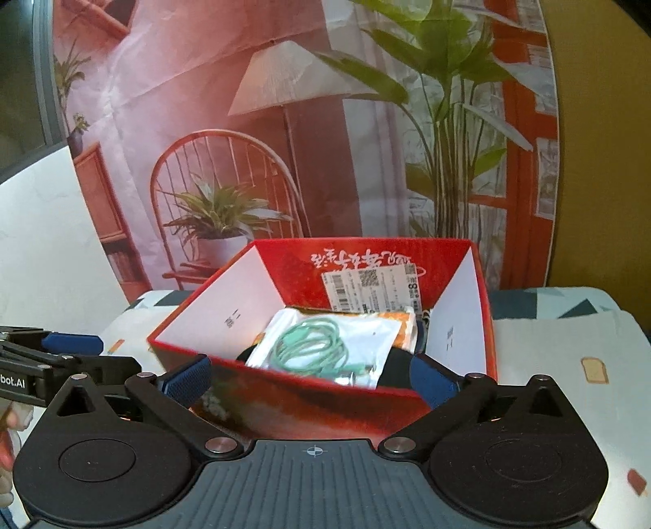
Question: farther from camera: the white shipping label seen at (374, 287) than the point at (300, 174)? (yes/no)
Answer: No.

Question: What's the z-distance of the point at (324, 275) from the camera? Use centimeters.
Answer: Roughly 43.1 centimeters.

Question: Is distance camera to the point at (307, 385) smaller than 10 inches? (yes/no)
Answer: Yes.

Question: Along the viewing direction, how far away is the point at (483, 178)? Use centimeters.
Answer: Roughly 45.9 centimeters.

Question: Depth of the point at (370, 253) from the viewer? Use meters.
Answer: Roughly 0.389 meters.

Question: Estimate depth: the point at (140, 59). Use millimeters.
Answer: Roughly 483 millimeters.

